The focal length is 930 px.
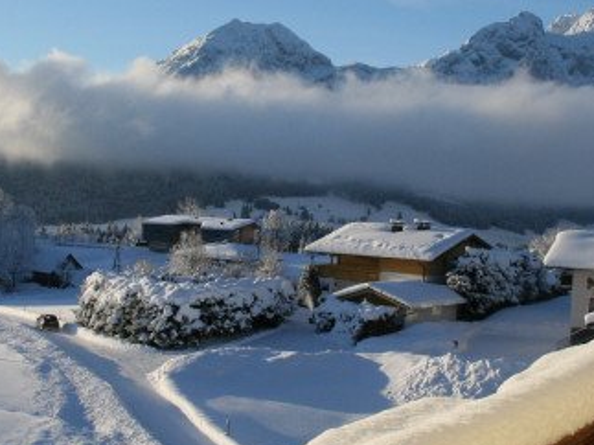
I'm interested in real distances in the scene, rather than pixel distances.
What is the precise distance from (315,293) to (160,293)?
11988mm

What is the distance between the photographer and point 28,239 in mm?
69982

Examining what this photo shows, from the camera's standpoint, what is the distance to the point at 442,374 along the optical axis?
24327 millimetres

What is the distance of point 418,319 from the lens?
3711 cm

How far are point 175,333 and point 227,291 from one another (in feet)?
8.67

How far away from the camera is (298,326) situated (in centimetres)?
3642

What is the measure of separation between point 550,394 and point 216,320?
31.0 metres

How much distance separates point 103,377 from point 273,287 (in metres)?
10.5

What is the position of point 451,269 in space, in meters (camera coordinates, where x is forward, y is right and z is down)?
(42.60, 7.08, 2.14)

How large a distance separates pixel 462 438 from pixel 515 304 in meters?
42.2

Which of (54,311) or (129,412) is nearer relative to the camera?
(129,412)

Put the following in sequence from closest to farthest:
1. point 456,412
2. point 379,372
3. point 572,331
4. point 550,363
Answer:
point 456,412 → point 550,363 → point 379,372 → point 572,331

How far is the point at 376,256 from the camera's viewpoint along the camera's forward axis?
4269cm

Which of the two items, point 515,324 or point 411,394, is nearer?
point 411,394

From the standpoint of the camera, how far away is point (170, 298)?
32479 millimetres

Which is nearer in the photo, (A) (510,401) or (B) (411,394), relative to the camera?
(A) (510,401)

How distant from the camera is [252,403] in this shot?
22.8m

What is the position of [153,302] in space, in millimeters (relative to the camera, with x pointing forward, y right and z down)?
(32492, -4967, 2768)

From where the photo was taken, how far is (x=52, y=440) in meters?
17.6

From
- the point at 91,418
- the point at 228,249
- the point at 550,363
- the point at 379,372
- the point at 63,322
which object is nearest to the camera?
the point at 550,363

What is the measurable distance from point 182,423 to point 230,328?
39.2ft

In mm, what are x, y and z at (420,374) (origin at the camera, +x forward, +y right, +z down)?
(24525, 3242, 3983)

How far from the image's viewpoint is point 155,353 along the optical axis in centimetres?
3147
